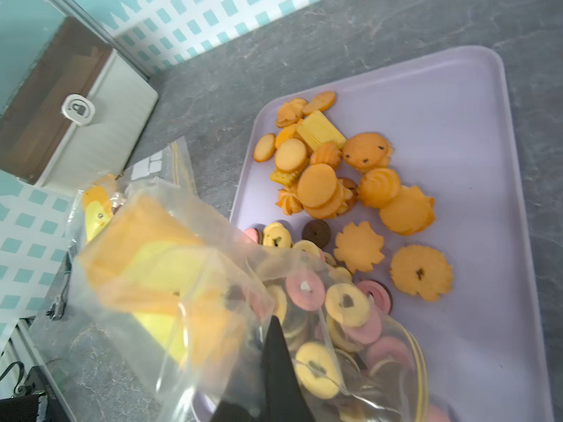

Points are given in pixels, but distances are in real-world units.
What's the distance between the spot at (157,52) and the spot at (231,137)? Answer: Straight line: 19.6 inches.
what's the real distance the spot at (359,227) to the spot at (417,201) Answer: That's roughly 2.0 inches.
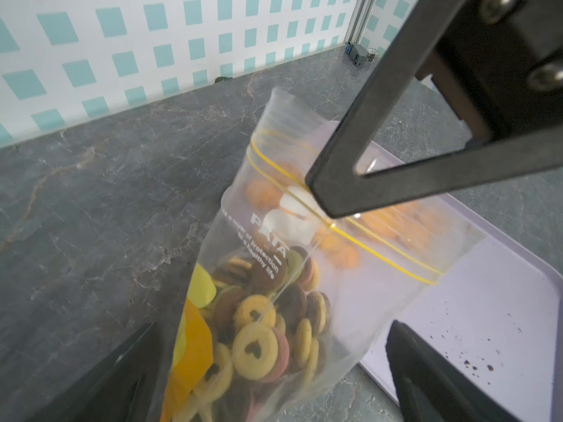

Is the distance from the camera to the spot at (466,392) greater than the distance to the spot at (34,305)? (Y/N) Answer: N
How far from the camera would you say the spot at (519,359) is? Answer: About 9.9 inches from the camera.
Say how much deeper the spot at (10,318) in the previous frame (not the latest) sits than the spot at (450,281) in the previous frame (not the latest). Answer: The gap is 13.2 inches.
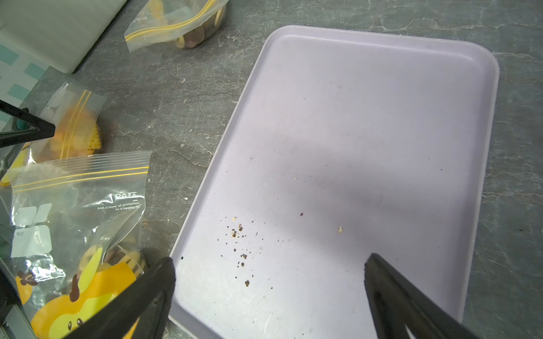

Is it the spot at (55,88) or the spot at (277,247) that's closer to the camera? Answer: The spot at (277,247) is closer.
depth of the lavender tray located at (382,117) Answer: Roughly 8.7 inches.
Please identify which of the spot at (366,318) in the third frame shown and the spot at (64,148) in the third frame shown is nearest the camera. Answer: The spot at (366,318) in the third frame shown, it seems.
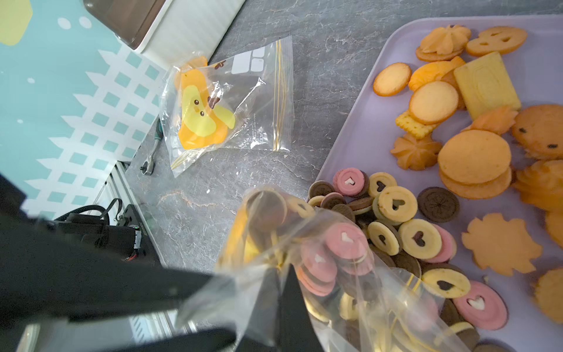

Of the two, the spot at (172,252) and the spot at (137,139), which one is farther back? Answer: The farther one is the spot at (137,139).
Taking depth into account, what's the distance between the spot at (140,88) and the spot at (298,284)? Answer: About 27.6 inches.
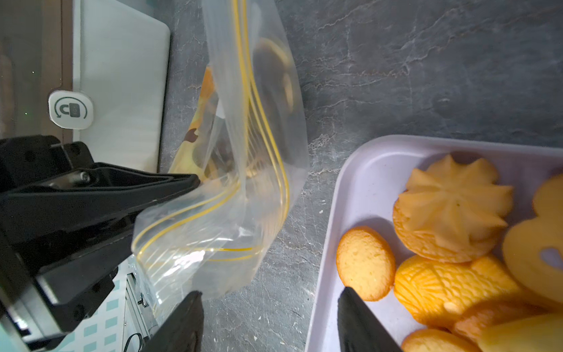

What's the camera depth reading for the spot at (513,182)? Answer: It's roughly 4.3 inches from the lens.
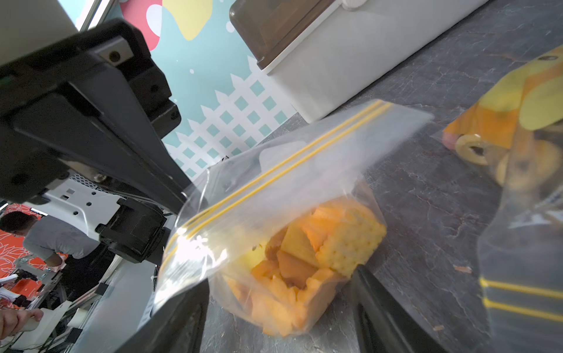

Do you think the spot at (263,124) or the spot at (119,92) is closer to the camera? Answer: the spot at (119,92)
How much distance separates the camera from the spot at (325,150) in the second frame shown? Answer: Depth: 2.7 inches.
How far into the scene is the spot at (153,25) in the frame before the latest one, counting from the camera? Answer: It's 14.5 inches away.
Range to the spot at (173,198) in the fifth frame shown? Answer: About 4.9 inches from the camera.
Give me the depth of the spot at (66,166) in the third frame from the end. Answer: The camera is 21.5 inches from the spot at (66,166) in the third frame from the end.
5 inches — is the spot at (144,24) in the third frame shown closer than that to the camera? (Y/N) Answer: N
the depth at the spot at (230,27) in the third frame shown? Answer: 13.0 inches or so.
